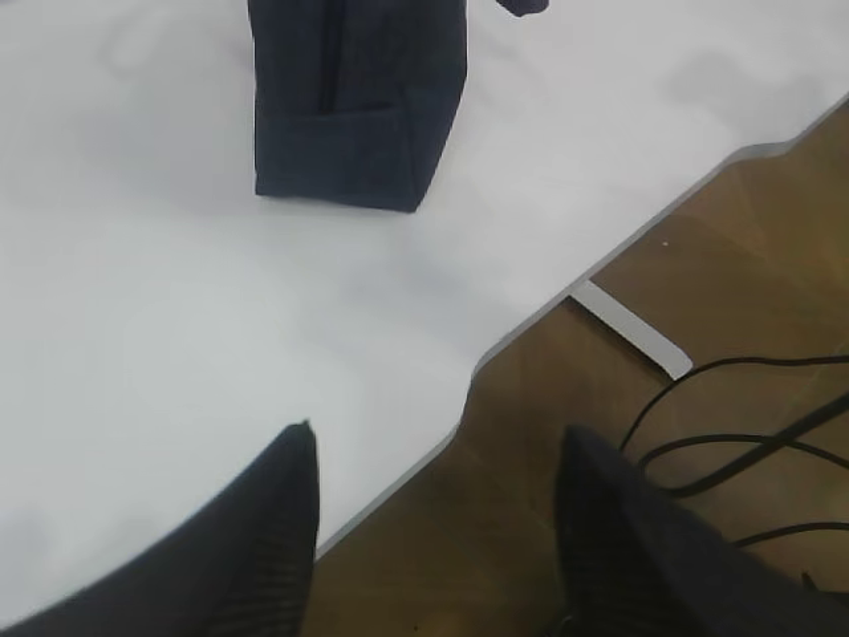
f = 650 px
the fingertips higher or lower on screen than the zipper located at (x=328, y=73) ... Lower.
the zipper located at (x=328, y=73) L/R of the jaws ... Left.
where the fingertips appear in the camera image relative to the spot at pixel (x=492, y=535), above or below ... Above.
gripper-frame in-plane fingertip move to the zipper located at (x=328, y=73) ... 0.06 m to the left, then 0.06 m up.
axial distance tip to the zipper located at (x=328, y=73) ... 0.33 m.
